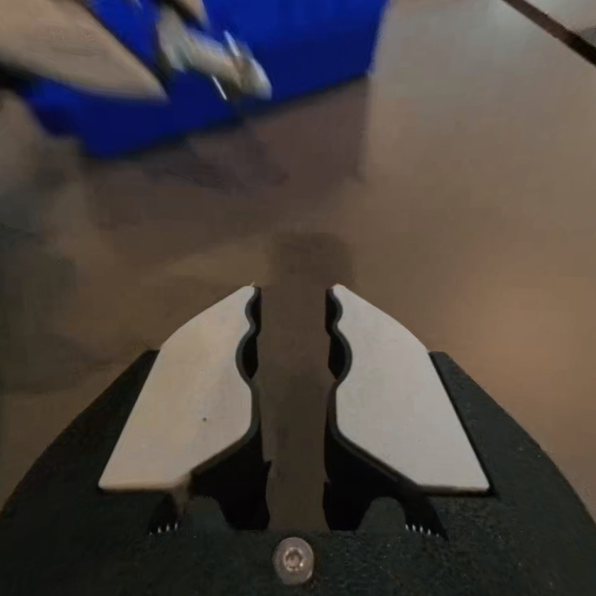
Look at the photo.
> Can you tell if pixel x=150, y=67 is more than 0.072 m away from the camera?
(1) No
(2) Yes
2
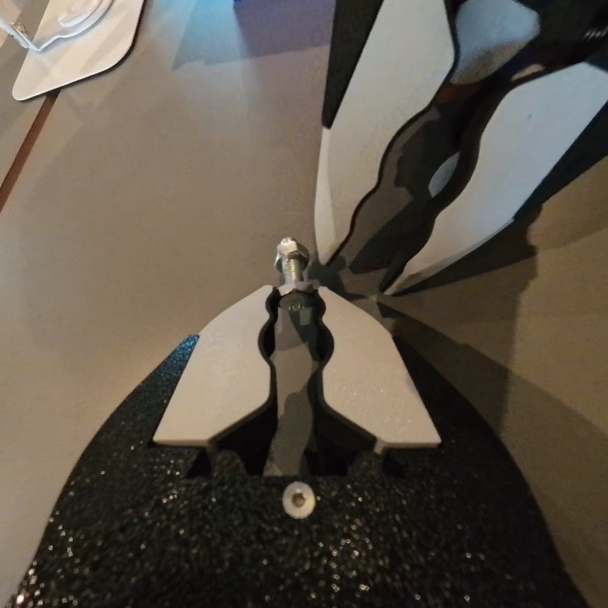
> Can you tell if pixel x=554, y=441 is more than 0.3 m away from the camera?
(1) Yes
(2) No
2
